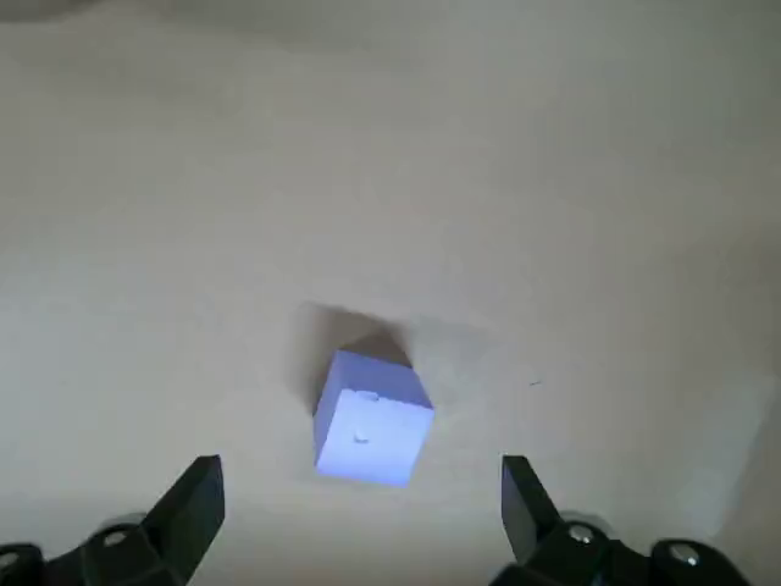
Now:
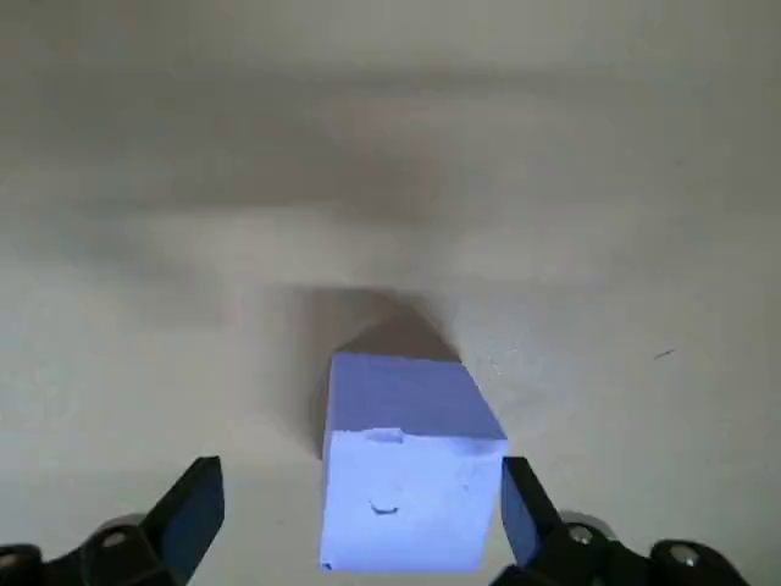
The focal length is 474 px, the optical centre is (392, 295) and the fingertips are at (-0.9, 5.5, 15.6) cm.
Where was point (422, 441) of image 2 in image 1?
[388, 403]
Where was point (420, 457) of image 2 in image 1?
[385, 411]
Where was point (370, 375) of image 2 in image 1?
[360, 365]
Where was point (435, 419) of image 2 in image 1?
[395, 392]
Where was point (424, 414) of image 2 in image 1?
[390, 389]
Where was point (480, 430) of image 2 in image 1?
[420, 401]
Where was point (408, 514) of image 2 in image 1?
[374, 444]
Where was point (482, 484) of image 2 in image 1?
[418, 432]
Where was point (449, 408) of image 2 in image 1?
[405, 390]
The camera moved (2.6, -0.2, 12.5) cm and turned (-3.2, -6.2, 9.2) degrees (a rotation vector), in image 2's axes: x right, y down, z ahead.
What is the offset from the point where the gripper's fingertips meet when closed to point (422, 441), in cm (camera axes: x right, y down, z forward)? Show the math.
In image 1: (388, 403)
Lens distortion: small
Corrected for the turn = (388, 403) rotated by (3.2, 6.2, -9.2) degrees = (454, 371)
Disparity in y = 371 - 441 = -70 px
Pixels from centre = 371 - 295 = 76 px
Depth = (focal length · move down - pixels from centre · move ahead) / disparity = (474 · (-0.2) - 76 · 12.5) / (-70) = (-94.8 - 950) / (-70) = -1044.8 / (-70) = 14.9 cm
Right of the camera = (x - centre x) · depth / focal length = (422 - 392) · 14.9 / 474 = 0.9 cm
Down from the camera = (y - centre y) · depth / focal length = (441 - 295) · 14.9 / 474 = 4.6 cm
Offset = (right, down, depth) - fingertips = (0.9, 4.6, 14.9) - (-0.9, 5.5, 15.6) = (1.8, -0.9, -0.7) cm
Between the fingers? yes
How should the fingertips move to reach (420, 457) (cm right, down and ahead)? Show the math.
In image 1: (385, 411)
Lens distortion: small
Corrected for the turn = (385, 411) rotated by (3.2, 6.2, -9.2) degrees = (452, 380)
Disparity in y = 380 - 457 = -77 px
Pixels from centre = 380 - 295 = 85 px
Depth = (focal length · move down - pixels from centre · move ahead) / disparity = (474 · (-0.2) - 85 · 12.5) / (-77) = (-94.8 - 1062.5) / (-77) = -1157.3 / (-77) = 15.0 cm
Right of the camera = (x - centre x) · depth / focal length = (420 - 392) · 15.0 / 474 = 0.9 cm
Down from the camera = (y - centre y) · depth / focal length = (457 - 295) · 15.0 / 474 = 5.1 cm
Offset = (right, down, depth) - fingertips = (0.9, 5.1, 15.0) - (-0.9, 5.5, 15.6) = (1.8, -0.4, -0.6) cm
Between the fingers? yes
